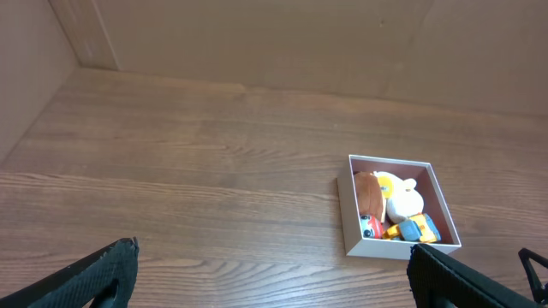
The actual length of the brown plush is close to 9.0 cm.
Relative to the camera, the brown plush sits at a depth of 57.1 cm.
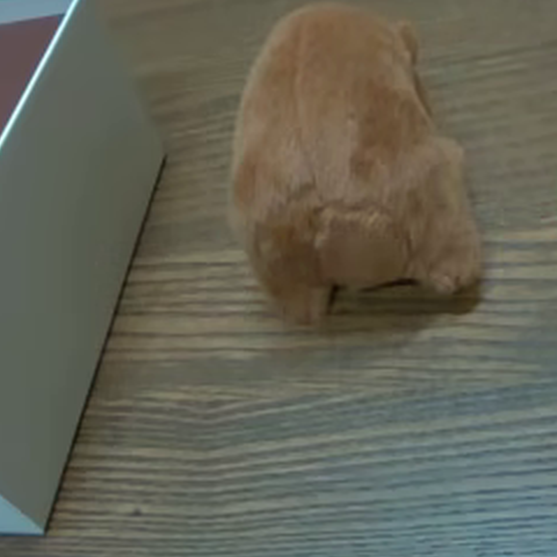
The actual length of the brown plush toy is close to 9.8 cm.
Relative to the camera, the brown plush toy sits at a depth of 23.2 cm.
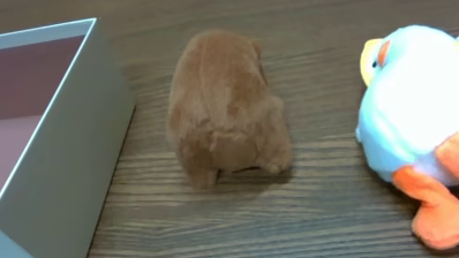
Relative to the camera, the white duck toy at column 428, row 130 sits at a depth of 20.8 cm.
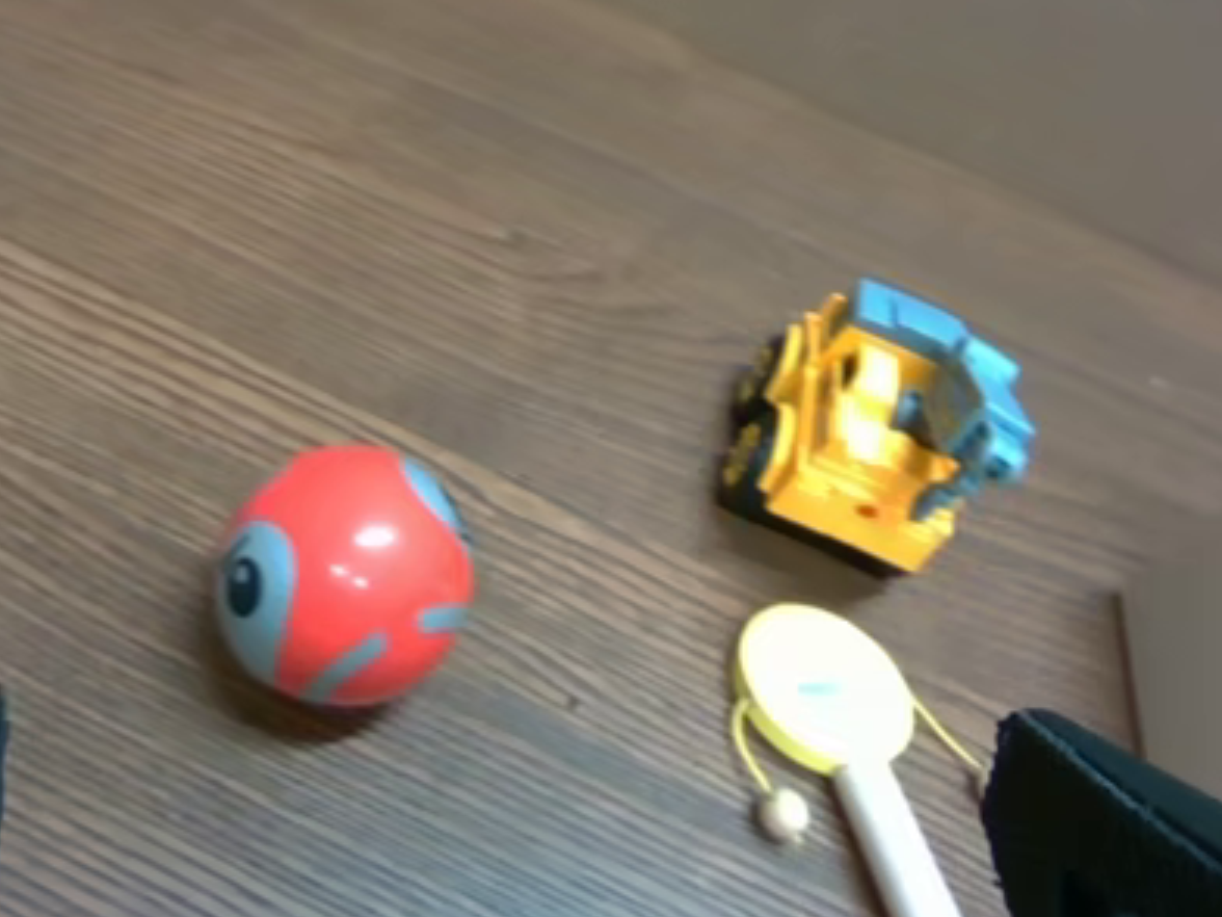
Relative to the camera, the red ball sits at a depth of 20.8 cm.
